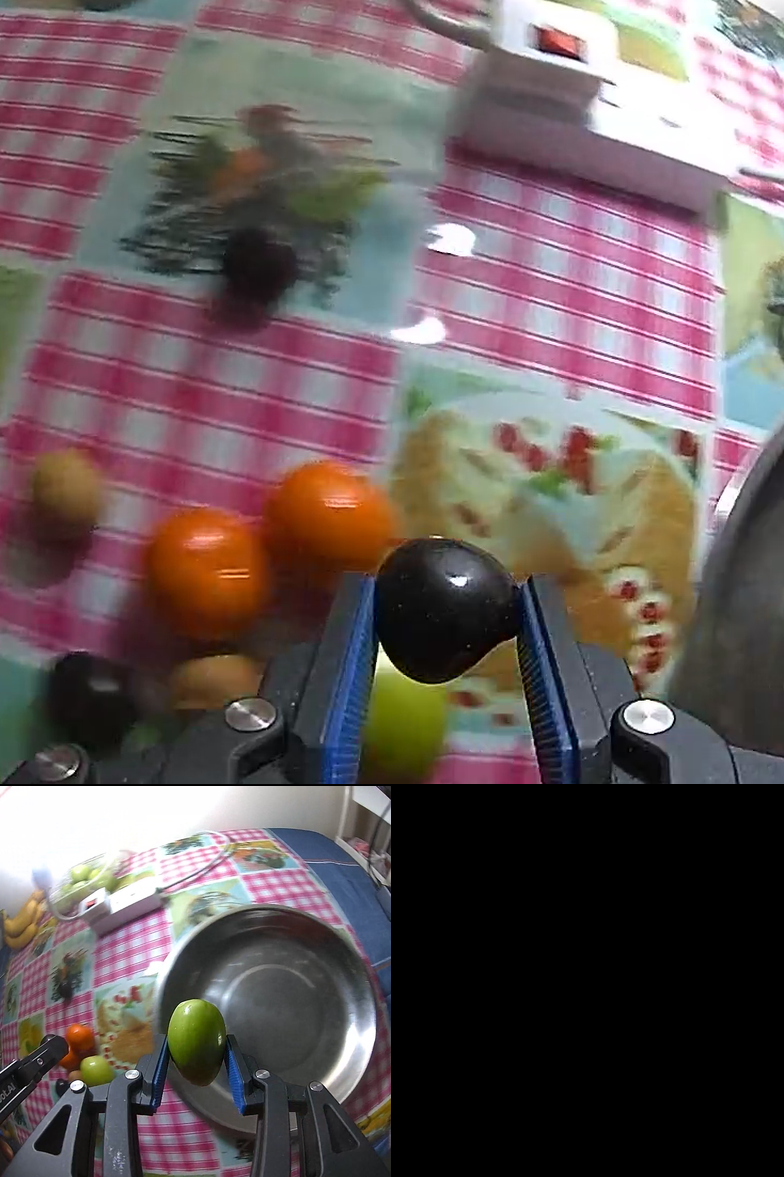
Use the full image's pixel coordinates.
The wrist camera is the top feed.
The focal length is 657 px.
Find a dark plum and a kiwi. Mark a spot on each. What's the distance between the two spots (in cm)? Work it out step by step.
Dark plum: at (445, 610), depth ≈ 10.9 cm
Kiwi: at (66, 492), depth ≈ 15.6 cm
Offset in the image plane ≈ 10.3 cm
Depth offset = 15.6 - 10.9 = 4.7 cm
Straight-line distance = √(offset in the image plane² + depth offset²) = √(10.3² + 4.7²) = 11.3 cm
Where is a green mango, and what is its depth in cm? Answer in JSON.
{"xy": [403, 720], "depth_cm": 14.8}
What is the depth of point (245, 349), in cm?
20.0
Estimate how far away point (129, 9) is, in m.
0.227
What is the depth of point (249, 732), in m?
0.072
